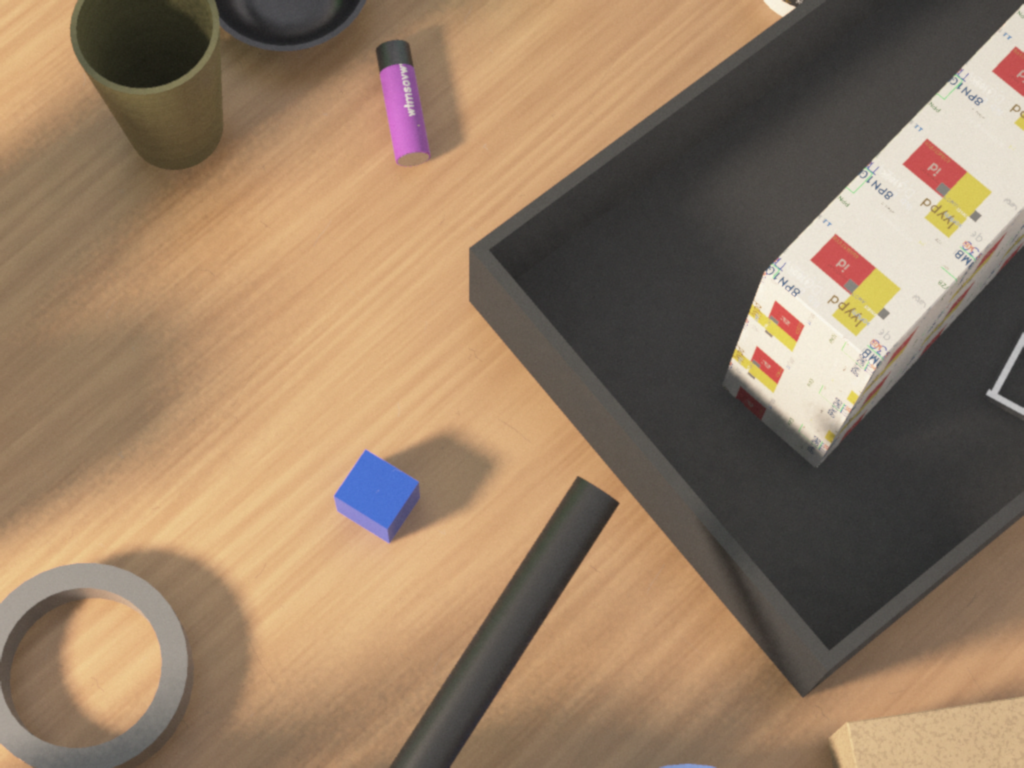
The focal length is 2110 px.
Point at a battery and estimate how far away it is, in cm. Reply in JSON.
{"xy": [402, 103], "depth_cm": 109.3}
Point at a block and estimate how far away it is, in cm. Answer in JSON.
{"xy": [377, 496], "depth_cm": 101.7}
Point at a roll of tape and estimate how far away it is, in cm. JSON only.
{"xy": [171, 680], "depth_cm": 99.4}
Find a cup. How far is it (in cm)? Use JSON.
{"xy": [152, 60], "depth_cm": 108.3}
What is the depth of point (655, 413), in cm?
106.1
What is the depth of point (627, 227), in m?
1.091
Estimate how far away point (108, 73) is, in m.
1.054
